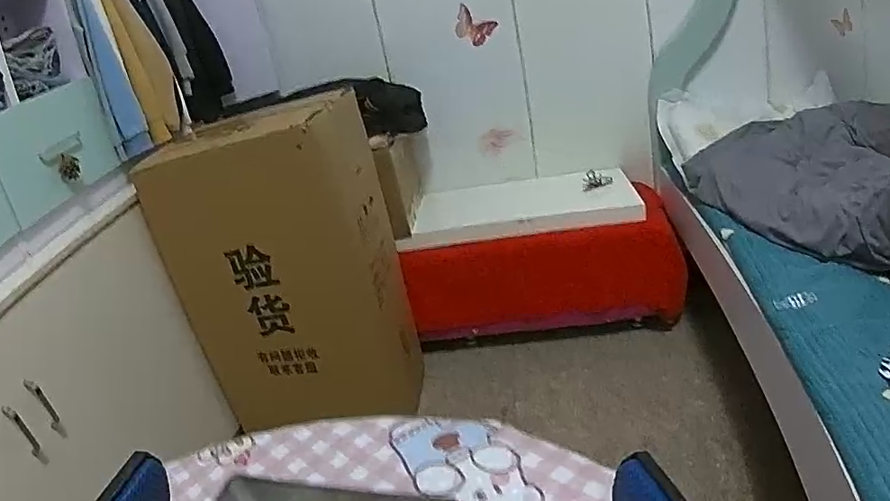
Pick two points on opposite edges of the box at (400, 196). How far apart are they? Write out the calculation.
Real size ≈ 28.3 cm
Edge pixels: (397, 136), (403, 238)
Size in pixels = √((403 − 397)² + (238 − 136)²) = 102 px
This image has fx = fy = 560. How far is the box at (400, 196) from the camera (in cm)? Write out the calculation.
Depth = focal length × real size / size in pixels = 560 × 28.3 / 102 = 155.4 cm
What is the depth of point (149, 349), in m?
1.127
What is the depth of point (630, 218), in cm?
133.9
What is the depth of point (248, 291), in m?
1.168
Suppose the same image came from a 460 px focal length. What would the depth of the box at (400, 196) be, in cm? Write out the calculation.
Depth = focal length × real size / size in pixels = 460 × 28.3 / 102 = 127.6 cm
